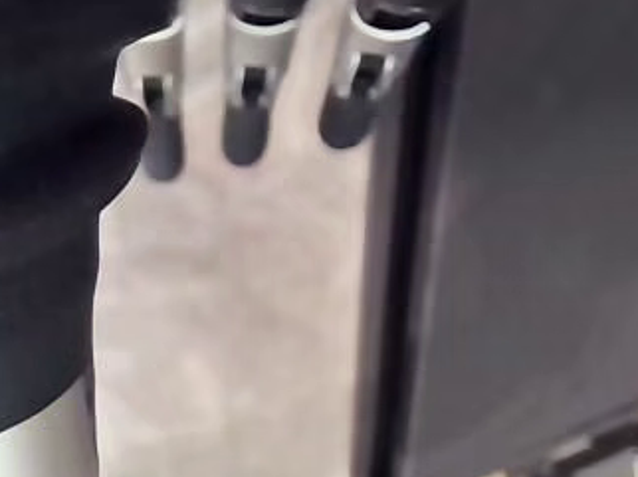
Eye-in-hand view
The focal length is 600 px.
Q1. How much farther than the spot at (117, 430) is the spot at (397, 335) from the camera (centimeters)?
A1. Approximately 6.8 centimeters.

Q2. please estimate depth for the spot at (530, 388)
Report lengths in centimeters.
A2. Approximately 42.8 centimeters.

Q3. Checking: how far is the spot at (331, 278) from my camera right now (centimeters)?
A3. Approximately 29.8 centimeters.

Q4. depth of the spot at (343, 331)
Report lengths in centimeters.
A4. Approximately 31.7 centimeters.

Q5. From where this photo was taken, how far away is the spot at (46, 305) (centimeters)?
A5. Approximately 5.9 centimeters.

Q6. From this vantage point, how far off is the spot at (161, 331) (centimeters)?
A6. Approximately 26.0 centimeters.

